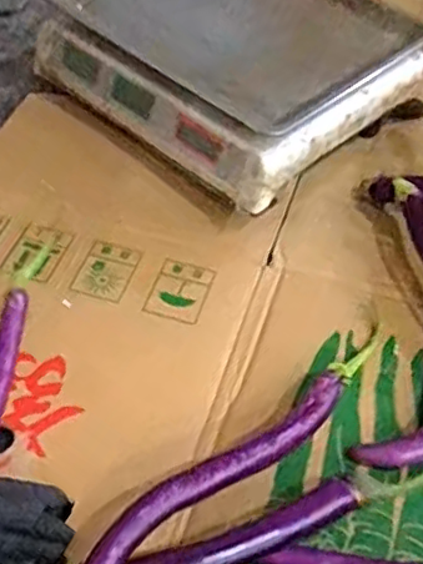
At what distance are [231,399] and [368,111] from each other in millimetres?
307

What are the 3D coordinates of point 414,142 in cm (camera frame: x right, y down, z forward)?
(21.2, -14.5, 79.0)

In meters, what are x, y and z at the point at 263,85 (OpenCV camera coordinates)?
(0.048, -0.180, 0.689)

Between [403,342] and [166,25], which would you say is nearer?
[403,342]

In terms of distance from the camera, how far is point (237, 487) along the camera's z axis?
52.8 cm

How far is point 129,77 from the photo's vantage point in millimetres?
718

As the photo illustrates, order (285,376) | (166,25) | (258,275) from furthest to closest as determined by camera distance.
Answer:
(166,25) > (258,275) > (285,376)

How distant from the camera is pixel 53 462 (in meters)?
0.53

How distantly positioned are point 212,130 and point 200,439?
27.6 centimetres

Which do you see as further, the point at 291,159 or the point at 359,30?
the point at 359,30

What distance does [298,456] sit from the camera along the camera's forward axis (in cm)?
54.2

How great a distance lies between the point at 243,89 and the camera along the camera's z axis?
68.8 cm

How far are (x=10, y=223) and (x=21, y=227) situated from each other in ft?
0.04

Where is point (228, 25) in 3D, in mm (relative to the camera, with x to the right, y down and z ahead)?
(16, -247, 728)

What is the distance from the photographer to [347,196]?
720 mm

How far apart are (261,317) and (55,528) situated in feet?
0.81

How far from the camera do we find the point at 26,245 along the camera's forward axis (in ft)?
2.18

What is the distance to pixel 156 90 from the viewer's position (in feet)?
2.30

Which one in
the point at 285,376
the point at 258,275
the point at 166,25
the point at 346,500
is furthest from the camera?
the point at 166,25

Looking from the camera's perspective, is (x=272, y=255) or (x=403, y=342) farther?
(x=272, y=255)

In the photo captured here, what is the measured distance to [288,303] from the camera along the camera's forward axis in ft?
2.09

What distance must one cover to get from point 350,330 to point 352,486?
159 mm

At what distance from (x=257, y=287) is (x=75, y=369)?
0.17 meters
